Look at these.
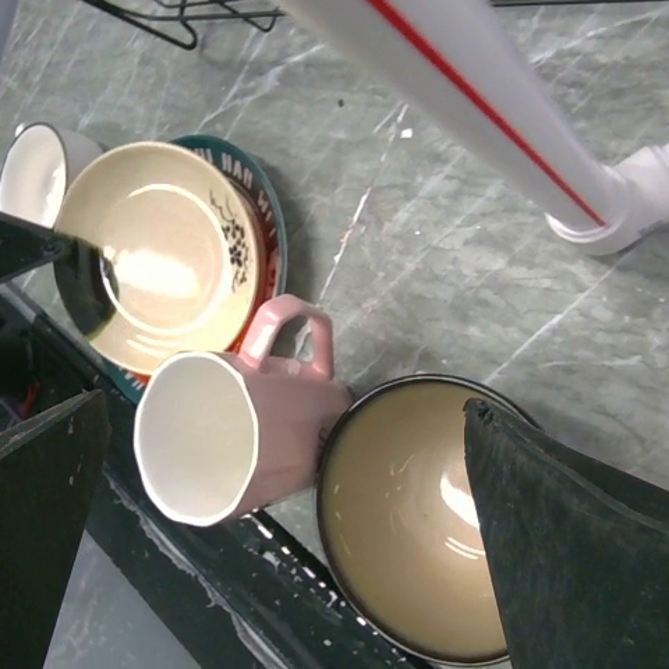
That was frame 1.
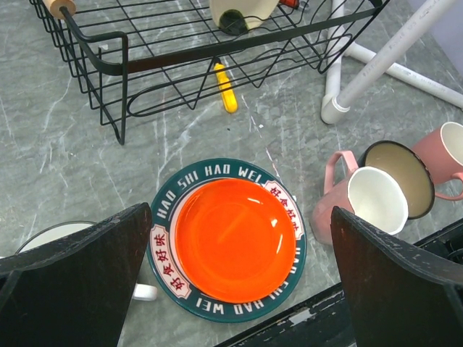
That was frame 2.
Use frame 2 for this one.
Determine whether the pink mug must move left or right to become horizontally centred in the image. left
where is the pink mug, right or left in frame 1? left
